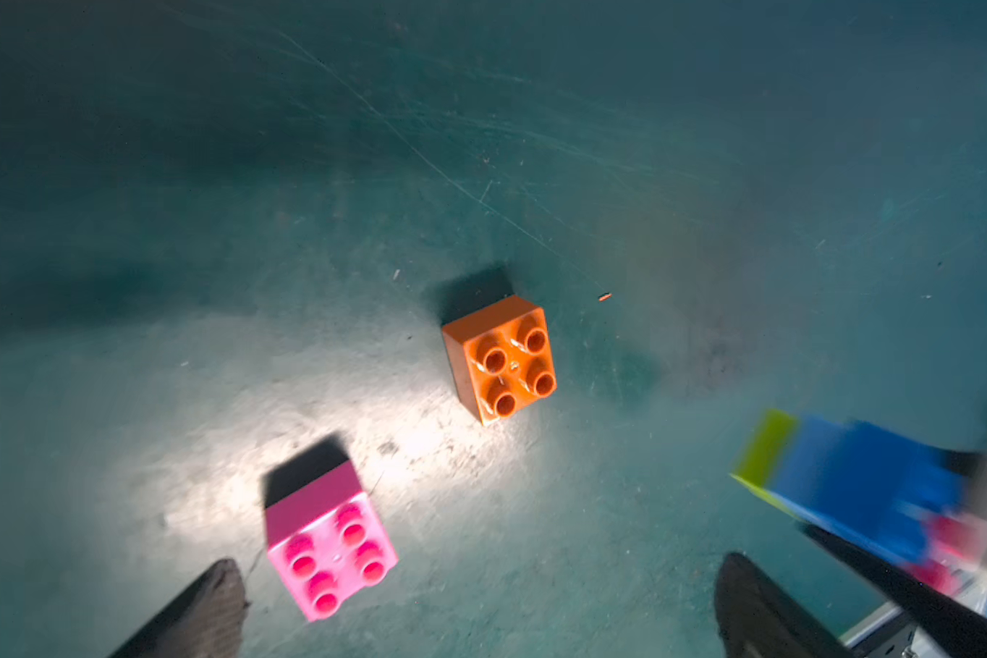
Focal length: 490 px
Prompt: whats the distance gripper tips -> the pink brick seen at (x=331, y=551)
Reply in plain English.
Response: The pink brick seen at (x=331, y=551) is located 7.8 centimetres from the end effector's fingertips.

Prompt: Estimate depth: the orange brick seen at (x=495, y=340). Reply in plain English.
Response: The scene depth at the orange brick seen at (x=495, y=340) is 16.1 centimetres.

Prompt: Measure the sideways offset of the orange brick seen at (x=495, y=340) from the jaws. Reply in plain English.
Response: Compared with the fingertips, the orange brick seen at (x=495, y=340) sits off to the side by 0.5 centimetres right.

